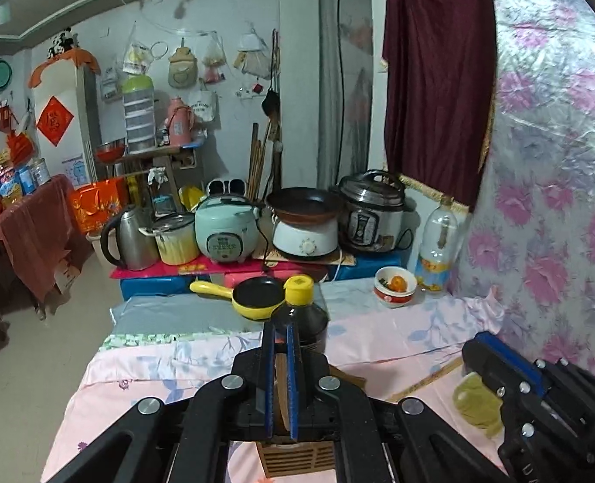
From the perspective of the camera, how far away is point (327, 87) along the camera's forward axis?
75.13 inches

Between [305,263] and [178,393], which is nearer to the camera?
[178,393]

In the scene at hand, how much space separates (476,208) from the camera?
23.74 inches

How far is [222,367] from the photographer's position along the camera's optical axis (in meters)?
0.480

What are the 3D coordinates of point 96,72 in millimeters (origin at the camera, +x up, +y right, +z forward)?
(1528, -1681, 1481)

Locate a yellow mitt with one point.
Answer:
[475,407]

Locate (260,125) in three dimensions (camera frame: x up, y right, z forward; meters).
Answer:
(1.003, -0.308, 2.144)

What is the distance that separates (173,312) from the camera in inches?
26.24

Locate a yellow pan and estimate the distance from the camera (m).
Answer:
(255, 299), 0.660 m

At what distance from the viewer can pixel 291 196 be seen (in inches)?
37.54

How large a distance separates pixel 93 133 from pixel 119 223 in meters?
1.653

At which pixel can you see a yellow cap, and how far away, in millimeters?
(299, 291), 307 millimeters

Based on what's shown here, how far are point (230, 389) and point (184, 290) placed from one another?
2.685ft

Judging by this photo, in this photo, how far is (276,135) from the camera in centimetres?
212.3

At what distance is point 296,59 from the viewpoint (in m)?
1.756

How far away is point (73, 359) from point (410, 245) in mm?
1705

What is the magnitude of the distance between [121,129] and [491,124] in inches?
98.76

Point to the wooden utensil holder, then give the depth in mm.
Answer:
(297, 458), 262 mm

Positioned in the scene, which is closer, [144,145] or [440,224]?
[440,224]

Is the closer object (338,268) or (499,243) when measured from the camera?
(499,243)

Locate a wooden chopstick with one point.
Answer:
(281, 395)

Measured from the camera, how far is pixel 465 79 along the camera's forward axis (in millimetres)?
521
